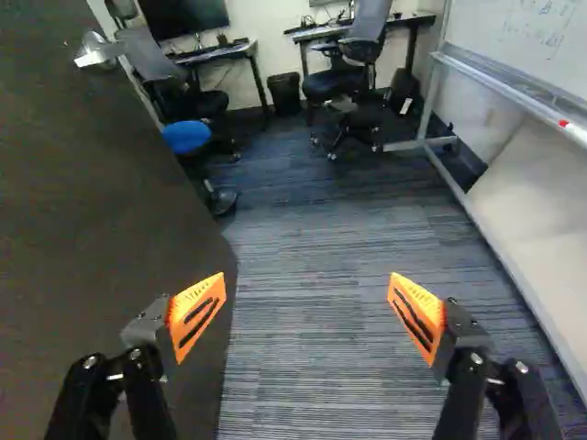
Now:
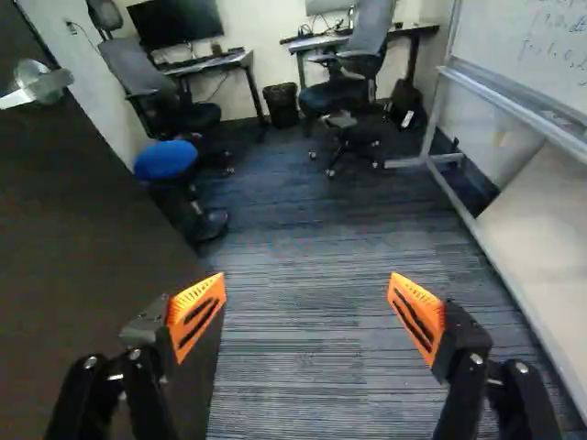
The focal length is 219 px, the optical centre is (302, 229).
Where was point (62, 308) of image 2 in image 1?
[123, 231]
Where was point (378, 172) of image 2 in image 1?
[377, 156]
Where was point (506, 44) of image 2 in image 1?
[491, 28]
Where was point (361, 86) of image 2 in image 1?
[362, 72]
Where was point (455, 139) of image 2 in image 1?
[450, 124]
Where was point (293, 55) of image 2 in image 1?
[297, 44]
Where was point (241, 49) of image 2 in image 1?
[246, 40]
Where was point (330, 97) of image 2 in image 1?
[332, 83]
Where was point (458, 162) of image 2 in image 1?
[452, 145]
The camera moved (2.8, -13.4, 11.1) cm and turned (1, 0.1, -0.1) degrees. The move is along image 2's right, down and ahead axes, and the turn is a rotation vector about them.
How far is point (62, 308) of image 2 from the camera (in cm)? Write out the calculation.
In image 1: (123, 231)
Lens distortion: too large to triangulate
Estimated depth ≈ 39.7 cm
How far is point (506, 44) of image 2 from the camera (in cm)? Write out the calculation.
In image 1: (491, 28)
Lens distortion: too large to triangulate
Estimated depth ≈ 77.4 cm
